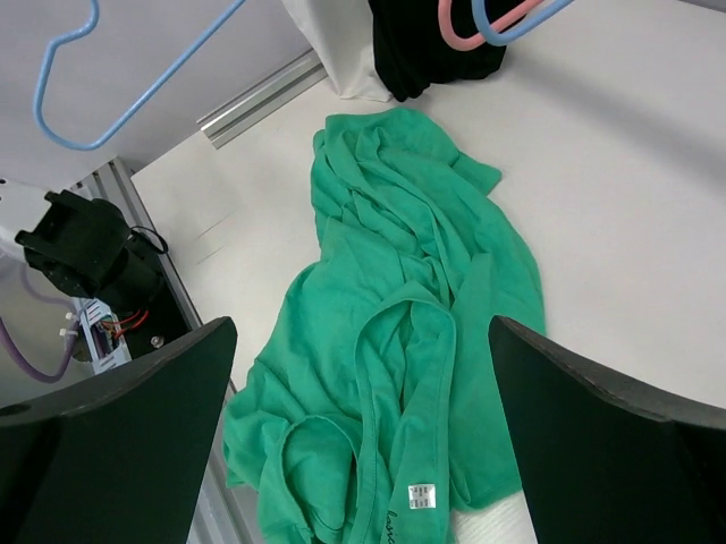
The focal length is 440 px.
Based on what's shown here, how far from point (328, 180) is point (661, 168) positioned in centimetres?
34.9

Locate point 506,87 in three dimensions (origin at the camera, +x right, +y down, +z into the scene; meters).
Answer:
(0.180, -0.241, 0.556)

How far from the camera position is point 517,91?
21.52 inches

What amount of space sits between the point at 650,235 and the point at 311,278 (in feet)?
1.043

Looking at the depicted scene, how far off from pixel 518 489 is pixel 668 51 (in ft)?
1.715

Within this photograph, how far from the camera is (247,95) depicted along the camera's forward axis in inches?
25.22

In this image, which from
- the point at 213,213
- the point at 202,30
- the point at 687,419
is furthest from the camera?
the point at 202,30

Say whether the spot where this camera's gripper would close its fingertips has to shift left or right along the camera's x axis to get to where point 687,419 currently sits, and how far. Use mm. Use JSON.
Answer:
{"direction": "right", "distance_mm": 50}

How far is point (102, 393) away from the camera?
8.4 centimetres

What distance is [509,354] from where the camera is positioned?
0.132 m

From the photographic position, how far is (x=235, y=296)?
19.65 inches

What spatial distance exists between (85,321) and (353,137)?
0.399 meters

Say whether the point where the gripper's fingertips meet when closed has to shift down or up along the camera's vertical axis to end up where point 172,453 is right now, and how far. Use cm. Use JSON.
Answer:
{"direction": "down", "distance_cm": 2.5}

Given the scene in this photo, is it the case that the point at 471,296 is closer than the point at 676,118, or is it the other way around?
the point at 471,296

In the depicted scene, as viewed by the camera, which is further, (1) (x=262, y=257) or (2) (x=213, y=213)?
(2) (x=213, y=213)

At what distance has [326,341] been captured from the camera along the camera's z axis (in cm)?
40.3

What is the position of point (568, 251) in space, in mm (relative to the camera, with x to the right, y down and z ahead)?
(193, -26, 417)

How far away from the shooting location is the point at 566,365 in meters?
0.100

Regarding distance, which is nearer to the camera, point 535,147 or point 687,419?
point 687,419

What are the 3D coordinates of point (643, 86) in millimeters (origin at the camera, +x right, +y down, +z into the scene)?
(317, -217, 497)

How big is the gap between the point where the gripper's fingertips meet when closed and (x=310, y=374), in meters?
0.252

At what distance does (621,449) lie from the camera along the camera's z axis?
0.245 ft

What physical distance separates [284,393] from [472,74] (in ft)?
1.486

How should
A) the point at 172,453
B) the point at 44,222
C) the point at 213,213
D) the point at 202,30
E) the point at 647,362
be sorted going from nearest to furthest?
the point at 172,453, the point at 647,362, the point at 44,222, the point at 213,213, the point at 202,30

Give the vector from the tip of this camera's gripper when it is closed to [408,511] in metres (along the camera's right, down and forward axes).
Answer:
(0.031, 0.140, 0.147)

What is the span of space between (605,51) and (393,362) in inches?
18.72

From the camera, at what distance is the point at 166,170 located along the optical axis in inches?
26.13
